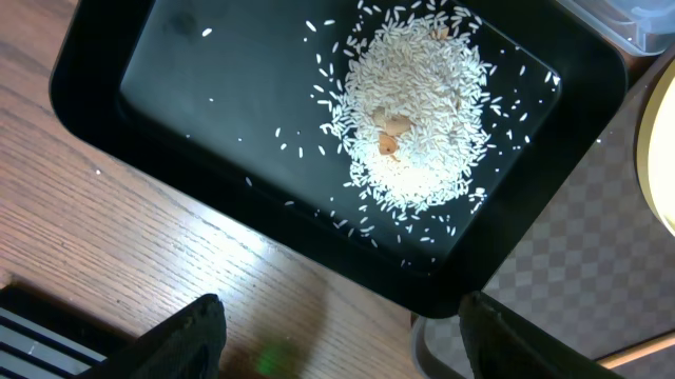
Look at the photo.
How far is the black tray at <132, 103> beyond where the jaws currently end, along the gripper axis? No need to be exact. Approximately 0.15 metres.
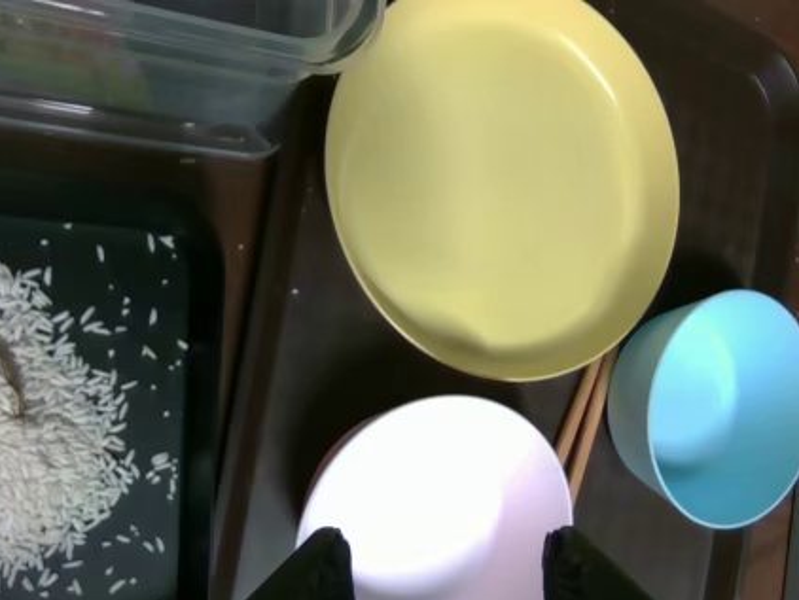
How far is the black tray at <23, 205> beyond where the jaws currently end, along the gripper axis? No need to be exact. Approximately 0.15 metres.
